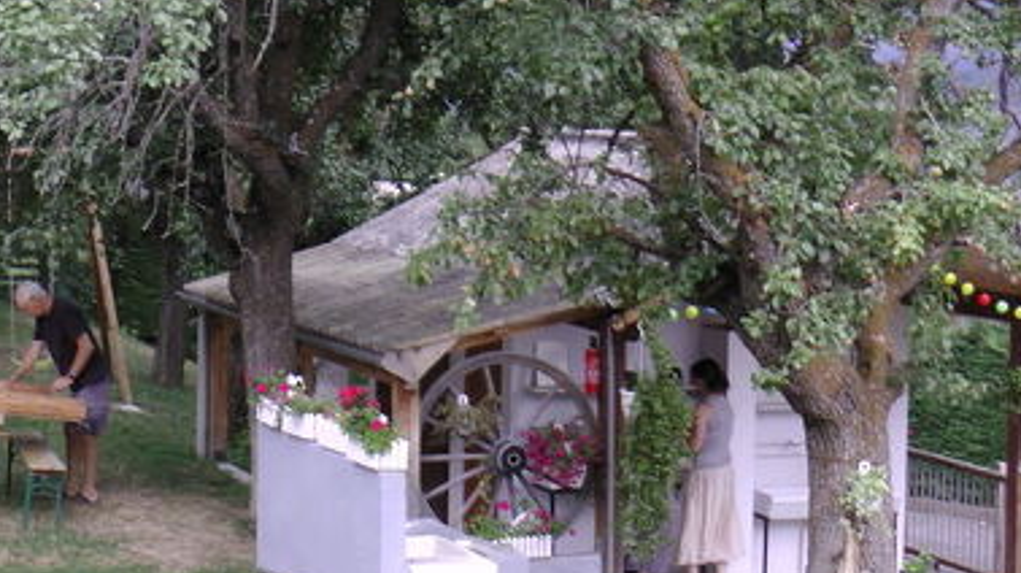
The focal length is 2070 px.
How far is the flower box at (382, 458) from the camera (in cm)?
1171.9
